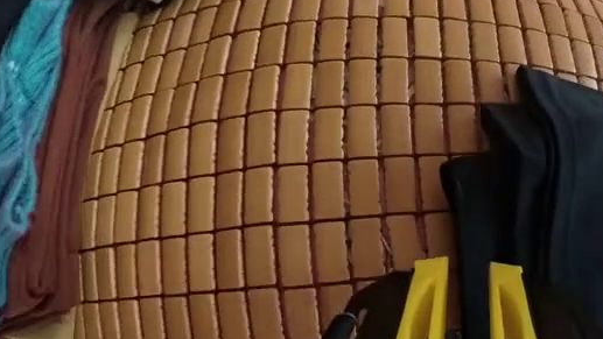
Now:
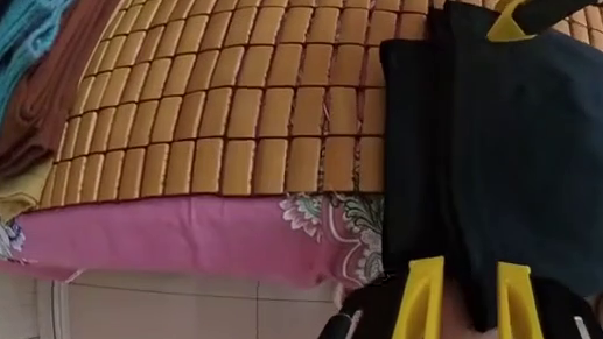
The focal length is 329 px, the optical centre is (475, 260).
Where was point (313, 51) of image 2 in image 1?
[356, 170]
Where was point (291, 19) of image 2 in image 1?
[319, 125]
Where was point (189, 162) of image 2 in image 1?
[244, 315]
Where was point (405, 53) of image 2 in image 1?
[464, 169]
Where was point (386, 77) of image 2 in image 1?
[452, 209]
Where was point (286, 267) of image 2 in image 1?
out of view
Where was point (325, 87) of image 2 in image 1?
[380, 217]
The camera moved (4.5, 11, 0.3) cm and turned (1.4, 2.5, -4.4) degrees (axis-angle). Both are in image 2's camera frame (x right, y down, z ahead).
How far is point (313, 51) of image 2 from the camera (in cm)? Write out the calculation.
In image 1: (356, 170)
Lens distortion: too large to triangulate
Depth by eye ≈ 22.7 cm
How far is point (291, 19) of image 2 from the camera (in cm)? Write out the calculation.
In image 1: (319, 125)
Lens distortion: too large to triangulate
Depth by eye ≈ 22.0 cm
